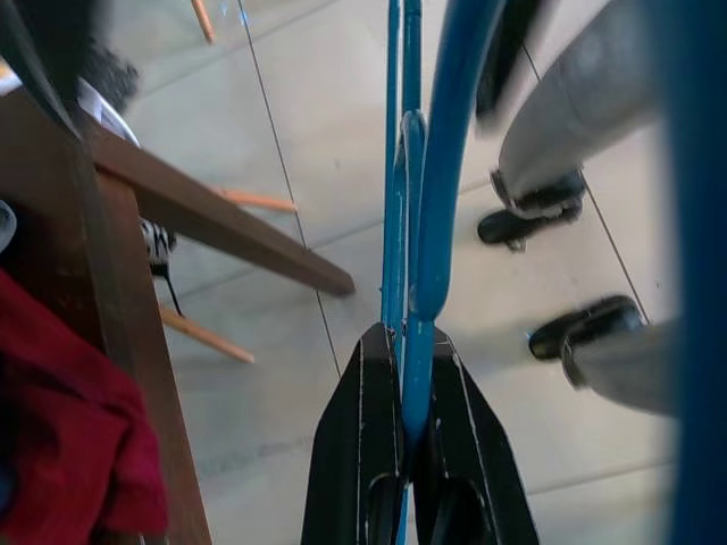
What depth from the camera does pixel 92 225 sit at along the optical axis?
0.282 m

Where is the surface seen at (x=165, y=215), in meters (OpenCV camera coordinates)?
(-0.175, -0.047, 0.399)

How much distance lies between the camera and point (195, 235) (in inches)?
17.98

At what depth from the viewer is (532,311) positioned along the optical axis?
83.9 cm

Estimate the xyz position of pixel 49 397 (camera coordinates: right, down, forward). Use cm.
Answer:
(-15.4, 6.2, 22.2)

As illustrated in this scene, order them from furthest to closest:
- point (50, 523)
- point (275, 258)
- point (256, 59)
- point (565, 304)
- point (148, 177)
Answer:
point (256, 59), point (565, 304), point (275, 258), point (148, 177), point (50, 523)

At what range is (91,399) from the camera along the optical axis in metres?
0.229

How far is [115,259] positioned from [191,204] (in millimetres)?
129

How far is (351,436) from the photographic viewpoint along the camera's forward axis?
6.8 cm

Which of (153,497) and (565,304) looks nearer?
(153,497)

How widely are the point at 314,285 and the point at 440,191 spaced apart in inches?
26.68

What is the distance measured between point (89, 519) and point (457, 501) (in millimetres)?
220

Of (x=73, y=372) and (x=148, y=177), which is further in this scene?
(x=148, y=177)

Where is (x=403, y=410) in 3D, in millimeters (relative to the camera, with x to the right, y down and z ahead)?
(6, 23, 74)

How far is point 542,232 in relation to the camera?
86.5cm

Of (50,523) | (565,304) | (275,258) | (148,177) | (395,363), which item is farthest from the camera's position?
(565,304)

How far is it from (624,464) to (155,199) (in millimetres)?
790

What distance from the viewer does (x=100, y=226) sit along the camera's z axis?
286 mm

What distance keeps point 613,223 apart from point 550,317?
0.662ft

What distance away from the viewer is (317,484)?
6.6 cm

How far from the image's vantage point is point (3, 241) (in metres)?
0.269

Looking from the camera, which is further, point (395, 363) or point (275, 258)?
point (275, 258)

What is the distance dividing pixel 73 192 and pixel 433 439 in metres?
0.303
